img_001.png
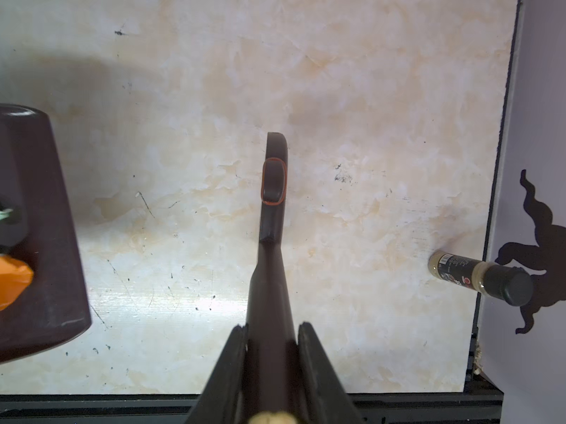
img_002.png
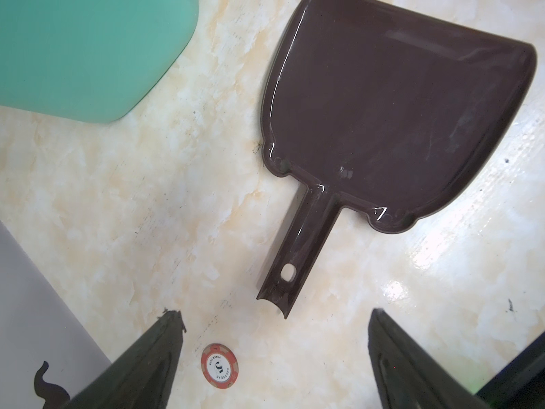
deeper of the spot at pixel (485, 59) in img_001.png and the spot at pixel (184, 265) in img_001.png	the spot at pixel (485, 59) in img_001.png
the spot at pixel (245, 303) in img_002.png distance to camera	221 millimeters
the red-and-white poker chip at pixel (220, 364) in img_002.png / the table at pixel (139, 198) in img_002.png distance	180 millimeters
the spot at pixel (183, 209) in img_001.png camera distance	295 millimeters
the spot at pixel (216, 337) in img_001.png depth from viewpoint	318 millimeters
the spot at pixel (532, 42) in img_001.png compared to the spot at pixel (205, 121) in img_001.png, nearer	the spot at pixel (205, 121) in img_001.png
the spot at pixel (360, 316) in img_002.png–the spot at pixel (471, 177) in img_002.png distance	127 millimeters
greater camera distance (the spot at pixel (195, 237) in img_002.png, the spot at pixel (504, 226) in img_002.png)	the spot at pixel (195, 237) in img_002.png
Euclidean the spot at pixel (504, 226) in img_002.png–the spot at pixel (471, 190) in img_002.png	31 millimeters
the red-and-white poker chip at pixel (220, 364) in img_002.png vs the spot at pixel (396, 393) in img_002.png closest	the spot at pixel (396, 393) in img_002.png
